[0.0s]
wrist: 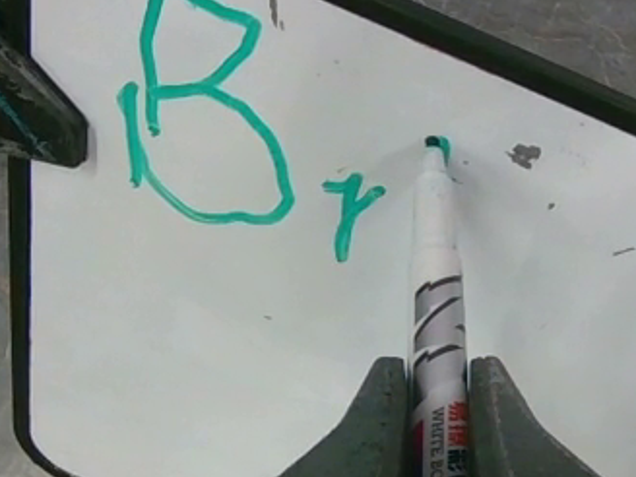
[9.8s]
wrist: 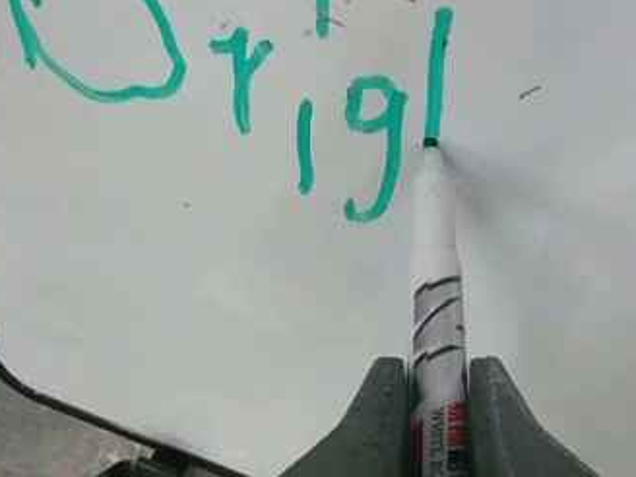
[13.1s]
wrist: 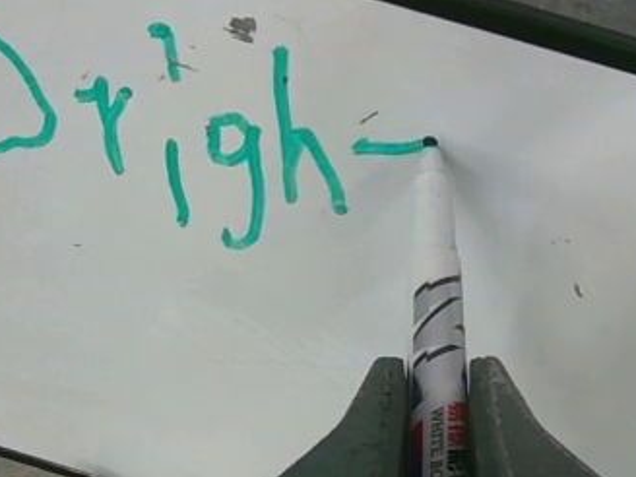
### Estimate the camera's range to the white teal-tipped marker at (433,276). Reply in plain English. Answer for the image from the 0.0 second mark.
It's about 14.8 cm away.

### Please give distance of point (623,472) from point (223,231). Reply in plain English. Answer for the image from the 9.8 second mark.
Estimated: 12.3 cm.

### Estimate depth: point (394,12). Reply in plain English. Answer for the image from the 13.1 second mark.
Looks like 16.0 cm.

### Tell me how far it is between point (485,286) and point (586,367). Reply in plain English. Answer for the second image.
About 3.3 cm apart.

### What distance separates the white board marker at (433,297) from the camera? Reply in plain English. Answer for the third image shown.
About 14.5 cm from the camera.

